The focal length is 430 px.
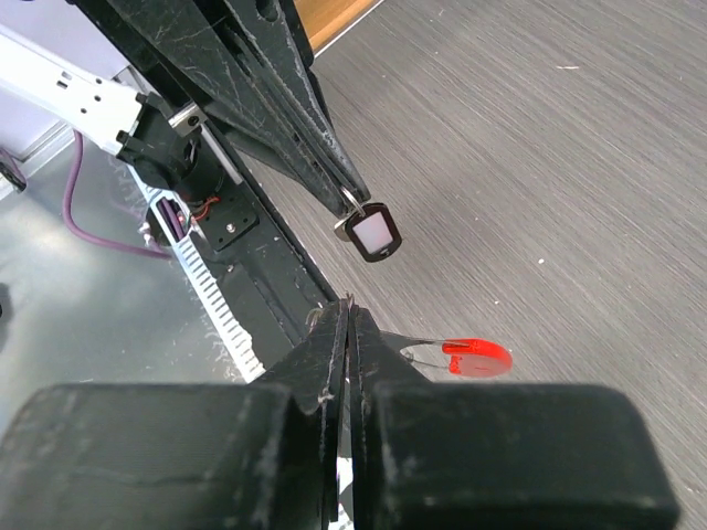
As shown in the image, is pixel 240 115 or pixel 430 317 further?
pixel 430 317

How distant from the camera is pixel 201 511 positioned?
0.029 metres

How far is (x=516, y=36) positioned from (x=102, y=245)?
61.5 centimetres

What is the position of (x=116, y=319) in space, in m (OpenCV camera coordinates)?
(-0.309, 0.071, 0.555)

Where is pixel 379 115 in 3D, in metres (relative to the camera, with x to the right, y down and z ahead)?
(0.031, -0.189, 0.547)

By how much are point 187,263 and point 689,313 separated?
54.6 cm

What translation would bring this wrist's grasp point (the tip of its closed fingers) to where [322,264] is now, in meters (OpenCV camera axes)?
(-0.036, -0.018, 0.354)

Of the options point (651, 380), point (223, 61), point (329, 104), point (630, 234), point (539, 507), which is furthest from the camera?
point (329, 104)

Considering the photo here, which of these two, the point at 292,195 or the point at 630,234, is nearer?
the point at 630,234

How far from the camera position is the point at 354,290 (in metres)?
0.483

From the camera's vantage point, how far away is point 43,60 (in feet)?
1.292

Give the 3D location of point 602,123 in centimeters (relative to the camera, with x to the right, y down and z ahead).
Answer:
(26.9, -15.4, 46.6)

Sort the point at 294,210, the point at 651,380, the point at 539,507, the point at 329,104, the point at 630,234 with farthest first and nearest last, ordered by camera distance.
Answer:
the point at 329,104, the point at 294,210, the point at 630,234, the point at 651,380, the point at 539,507

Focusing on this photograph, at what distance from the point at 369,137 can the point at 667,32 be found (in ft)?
1.152

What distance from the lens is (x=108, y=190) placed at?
0.633 meters

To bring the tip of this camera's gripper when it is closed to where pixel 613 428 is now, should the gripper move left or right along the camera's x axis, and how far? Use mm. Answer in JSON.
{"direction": "right", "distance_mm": 22}

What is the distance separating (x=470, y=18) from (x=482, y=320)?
397 millimetres

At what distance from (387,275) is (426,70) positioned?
0.276 metres

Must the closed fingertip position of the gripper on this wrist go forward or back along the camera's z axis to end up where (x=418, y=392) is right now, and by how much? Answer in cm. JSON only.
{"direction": "back", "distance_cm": 11.5}

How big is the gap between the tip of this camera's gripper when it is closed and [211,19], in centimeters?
11.7

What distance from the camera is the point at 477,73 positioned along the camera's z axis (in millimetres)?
528

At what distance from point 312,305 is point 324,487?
1.398ft

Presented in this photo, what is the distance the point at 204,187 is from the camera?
0.540m

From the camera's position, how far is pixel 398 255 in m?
0.482

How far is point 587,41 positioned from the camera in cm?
50.2

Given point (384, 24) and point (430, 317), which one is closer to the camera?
point (430, 317)

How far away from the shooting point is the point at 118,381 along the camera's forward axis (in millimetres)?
526
